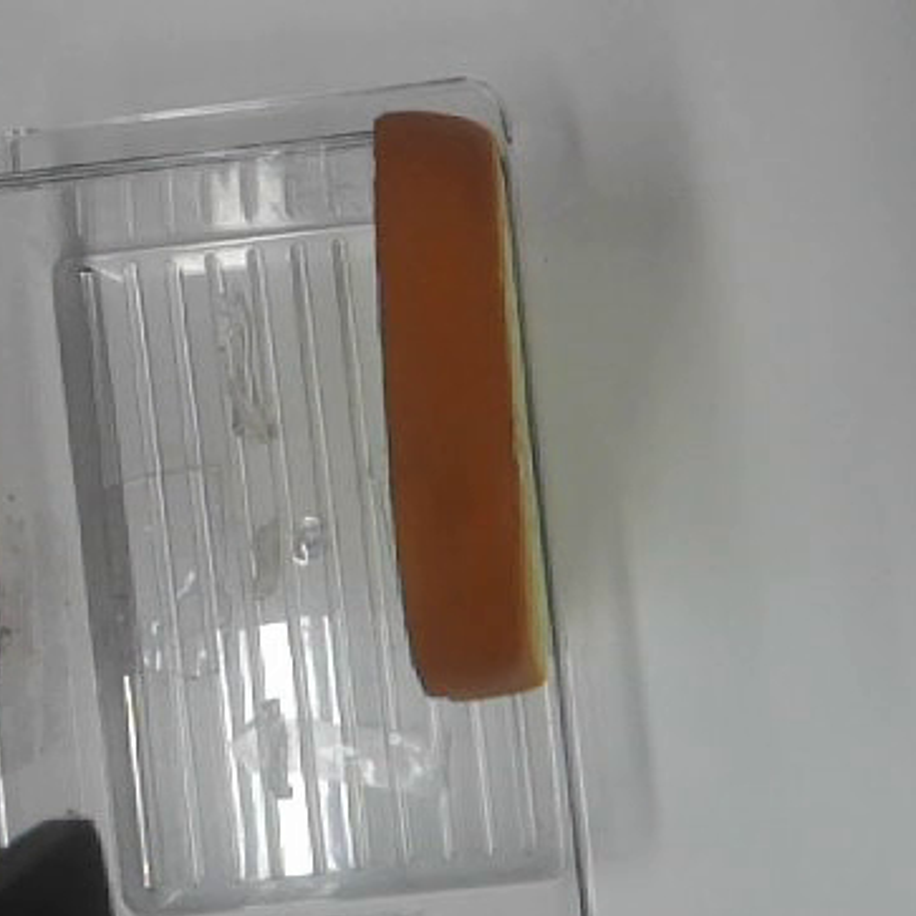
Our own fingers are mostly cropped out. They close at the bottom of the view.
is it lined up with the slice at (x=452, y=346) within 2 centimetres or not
No
